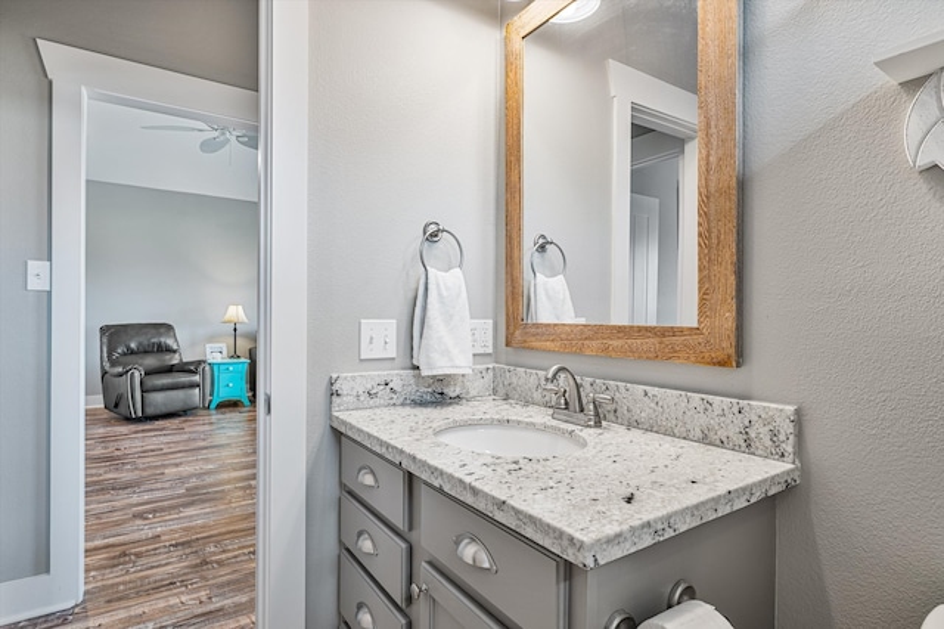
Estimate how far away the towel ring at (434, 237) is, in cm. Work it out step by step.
Edges: (425, 222), (425, 270)
True size ≈ 15.3 cm
Apparent size = 270 - 222 = 48 px
Focal length ≈ 490 px
Depth = focal length · true size / apparent size = 490 · 15.3 / 48 = 156.2 cm
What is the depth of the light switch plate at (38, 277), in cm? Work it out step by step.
Edges: (37, 260), (37, 291)
True size ≈ 11.9 cm
Apparent size = 291 - 260 = 31 px
Depth = focal length · true size / apparent size = 490 · 11.9 / 31 = 188.1 cm
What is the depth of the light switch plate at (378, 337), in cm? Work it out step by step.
Edges: (378, 319), (378, 359)
True size ≈ 12.1 cm
Apparent size = 359 - 319 = 40 px
Depth = focal length · true size / apparent size = 490 · 12.1 / 40 = 148.2 cm
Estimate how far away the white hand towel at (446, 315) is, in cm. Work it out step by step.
Edges: (441, 270), (441, 375)
True size ≈ 32.0 cm
Apparent size = 375 - 270 = 105 px
Depth = focal length · true size / apparent size = 490 · 32.0 / 105 = 149.3 cm
